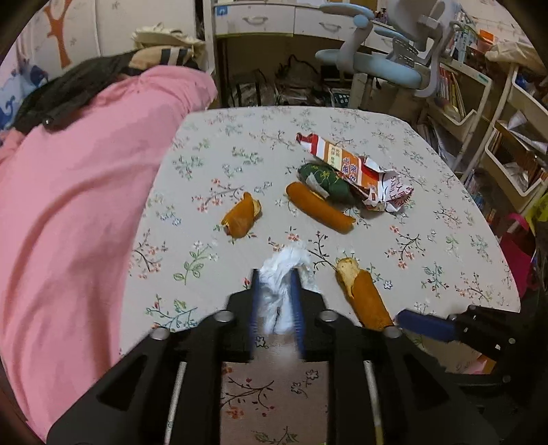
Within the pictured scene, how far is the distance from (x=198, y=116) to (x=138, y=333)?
0.379 meters

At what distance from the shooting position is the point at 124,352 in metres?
0.115

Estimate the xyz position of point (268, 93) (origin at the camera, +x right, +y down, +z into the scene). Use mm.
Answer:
(-29, -892, 1267)

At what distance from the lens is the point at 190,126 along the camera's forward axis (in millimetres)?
333

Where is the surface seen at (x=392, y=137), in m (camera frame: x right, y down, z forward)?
(0.239, -0.169, 0.348)

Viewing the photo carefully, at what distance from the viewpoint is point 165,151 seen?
0.291 m

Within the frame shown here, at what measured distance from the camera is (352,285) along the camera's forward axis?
0.510 feet

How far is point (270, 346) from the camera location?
13.6 centimetres

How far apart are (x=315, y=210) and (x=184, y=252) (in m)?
0.133

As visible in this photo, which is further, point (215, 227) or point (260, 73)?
point (260, 73)

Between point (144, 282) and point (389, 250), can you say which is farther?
point (389, 250)

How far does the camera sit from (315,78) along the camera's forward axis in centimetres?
133.8

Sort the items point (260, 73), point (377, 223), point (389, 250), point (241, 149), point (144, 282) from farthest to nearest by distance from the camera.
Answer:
point (260, 73) > point (241, 149) > point (377, 223) > point (389, 250) > point (144, 282)

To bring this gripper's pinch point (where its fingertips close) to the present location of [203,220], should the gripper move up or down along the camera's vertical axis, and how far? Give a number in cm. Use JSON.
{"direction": "up", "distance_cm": 3.7}

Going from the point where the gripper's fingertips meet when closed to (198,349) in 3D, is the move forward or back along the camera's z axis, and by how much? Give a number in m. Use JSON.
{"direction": "back", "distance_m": 0.073}

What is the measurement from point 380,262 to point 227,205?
6.59 inches

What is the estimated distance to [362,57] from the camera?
49.5 cm

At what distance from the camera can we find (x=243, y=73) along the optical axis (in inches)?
52.60

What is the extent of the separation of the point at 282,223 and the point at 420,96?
2.485ft

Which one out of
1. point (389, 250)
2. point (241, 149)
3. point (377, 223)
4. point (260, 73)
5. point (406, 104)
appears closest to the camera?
point (389, 250)

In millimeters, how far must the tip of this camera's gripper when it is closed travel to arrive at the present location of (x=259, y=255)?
57

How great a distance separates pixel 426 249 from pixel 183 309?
25.3 cm

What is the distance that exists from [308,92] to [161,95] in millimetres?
1247

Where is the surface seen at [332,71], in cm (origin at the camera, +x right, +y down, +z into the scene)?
(47.4, -120.5, 131.9)

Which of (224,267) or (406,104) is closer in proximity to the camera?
(224,267)

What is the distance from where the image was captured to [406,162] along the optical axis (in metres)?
0.299

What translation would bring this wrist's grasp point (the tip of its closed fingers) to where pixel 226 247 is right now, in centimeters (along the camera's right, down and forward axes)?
(-4.2, -1.2, 5.9)
